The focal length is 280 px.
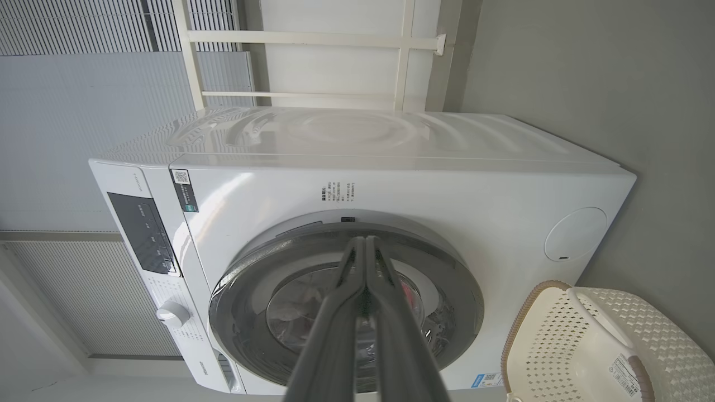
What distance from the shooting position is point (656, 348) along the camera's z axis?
0.272 metres

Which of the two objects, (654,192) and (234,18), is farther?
(234,18)

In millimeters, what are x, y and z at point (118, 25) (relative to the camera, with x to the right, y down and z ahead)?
(-776, -581, 837)

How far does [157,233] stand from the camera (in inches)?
14.93

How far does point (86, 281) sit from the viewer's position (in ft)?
4.545

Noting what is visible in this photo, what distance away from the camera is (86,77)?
2.959ft

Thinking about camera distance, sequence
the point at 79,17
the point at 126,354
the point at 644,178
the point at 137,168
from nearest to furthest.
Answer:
the point at 137,168 < the point at 644,178 < the point at 79,17 < the point at 126,354

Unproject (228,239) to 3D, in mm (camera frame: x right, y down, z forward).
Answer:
(-174, 49, 371)

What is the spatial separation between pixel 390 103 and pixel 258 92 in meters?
0.506

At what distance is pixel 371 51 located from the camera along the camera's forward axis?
994 mm

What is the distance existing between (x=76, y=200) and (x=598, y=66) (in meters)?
1.810

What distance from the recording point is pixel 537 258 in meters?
0.413

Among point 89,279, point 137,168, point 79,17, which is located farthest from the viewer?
point 89,279

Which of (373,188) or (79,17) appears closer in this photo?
(373,188)

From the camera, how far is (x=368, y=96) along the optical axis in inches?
41.76

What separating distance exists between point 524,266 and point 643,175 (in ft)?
0.745

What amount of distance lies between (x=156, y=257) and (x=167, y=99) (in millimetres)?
823

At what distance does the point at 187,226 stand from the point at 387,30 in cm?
94.3

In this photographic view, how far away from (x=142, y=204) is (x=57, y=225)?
1.405 metres

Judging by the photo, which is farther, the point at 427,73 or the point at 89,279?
the point at 89,279

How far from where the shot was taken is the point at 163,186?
1.093ft

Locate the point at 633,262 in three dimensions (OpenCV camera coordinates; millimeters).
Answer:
(433, 91, 409)

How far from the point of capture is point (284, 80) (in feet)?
3.371
